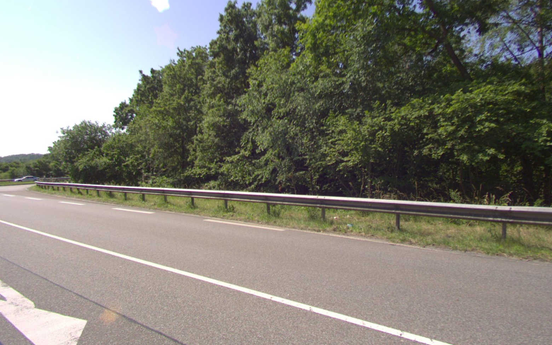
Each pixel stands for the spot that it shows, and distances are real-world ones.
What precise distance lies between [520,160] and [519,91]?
7.27ft

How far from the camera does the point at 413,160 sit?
1429 cm

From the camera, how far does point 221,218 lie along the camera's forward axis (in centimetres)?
1095

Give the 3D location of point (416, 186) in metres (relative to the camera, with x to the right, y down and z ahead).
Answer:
(5.12, 0.51, 13.03)

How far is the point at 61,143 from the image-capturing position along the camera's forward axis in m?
50.8

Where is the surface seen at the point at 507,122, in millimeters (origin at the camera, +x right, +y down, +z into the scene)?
(6413, -1348, 9868)

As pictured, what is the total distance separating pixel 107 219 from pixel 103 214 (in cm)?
164

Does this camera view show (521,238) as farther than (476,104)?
No

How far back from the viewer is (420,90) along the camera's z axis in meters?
15.7

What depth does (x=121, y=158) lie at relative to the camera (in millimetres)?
45393

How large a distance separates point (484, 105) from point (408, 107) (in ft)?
9.37

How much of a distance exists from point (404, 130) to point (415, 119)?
123cm

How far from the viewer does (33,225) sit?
9940 millimetres

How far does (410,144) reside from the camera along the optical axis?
1422 cm

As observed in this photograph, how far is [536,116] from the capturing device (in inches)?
401

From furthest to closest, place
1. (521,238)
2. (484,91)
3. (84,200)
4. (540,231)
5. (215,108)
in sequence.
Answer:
(215,108), (84,200), (484,91), (540,231), (521,238)

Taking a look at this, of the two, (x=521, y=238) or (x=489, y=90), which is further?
(x=489, y=90)

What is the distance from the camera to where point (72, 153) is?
48.8m

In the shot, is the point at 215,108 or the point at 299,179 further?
the point at 215,108

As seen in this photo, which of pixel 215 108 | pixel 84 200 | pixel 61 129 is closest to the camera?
pixel 84 200

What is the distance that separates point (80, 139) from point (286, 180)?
41.8 metres

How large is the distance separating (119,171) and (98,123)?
28.7 feet

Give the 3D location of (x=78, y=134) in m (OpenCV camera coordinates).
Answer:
(-27.10, -5.06, 47.70)
